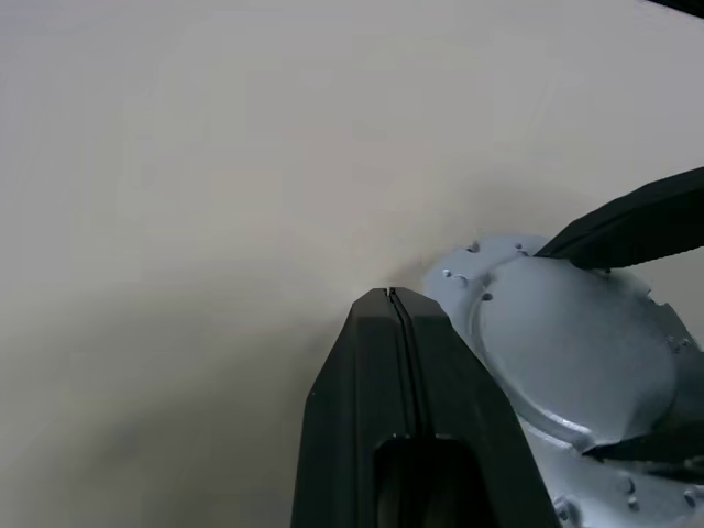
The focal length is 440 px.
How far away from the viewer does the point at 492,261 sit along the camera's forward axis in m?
0.150

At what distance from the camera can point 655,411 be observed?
111 millimetres

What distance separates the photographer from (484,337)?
12.4cm

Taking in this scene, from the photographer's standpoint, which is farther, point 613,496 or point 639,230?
point 639,230

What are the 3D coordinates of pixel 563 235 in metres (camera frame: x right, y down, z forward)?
(0.072, -0.010, 0.147)

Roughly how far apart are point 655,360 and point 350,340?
0.101 meters

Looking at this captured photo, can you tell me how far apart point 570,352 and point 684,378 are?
0.113 ft

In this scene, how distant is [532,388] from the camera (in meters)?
0.114

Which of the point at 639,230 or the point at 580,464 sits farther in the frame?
the point at 639,230

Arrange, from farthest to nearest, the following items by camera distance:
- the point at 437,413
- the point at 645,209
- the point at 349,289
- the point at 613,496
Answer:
the point at 349,289 → the point at 645,209 → the point at 613,496 → the point at 437,413

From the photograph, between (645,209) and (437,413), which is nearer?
(437,413)

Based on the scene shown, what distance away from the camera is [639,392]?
4.50 inches

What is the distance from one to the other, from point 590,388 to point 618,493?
0.025m

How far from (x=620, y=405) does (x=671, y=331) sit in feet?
0.131

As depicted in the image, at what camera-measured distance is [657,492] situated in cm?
10.4

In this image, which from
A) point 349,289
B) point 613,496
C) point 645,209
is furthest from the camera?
point 349,289

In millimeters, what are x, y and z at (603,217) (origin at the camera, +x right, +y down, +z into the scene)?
(81, -16, 138)

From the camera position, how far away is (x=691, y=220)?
13.3 cm

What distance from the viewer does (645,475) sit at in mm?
106

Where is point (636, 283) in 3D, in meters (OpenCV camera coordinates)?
(0.098, 0.006, 0.148)

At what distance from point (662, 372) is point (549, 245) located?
5.1 cm

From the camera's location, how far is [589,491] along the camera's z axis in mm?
104
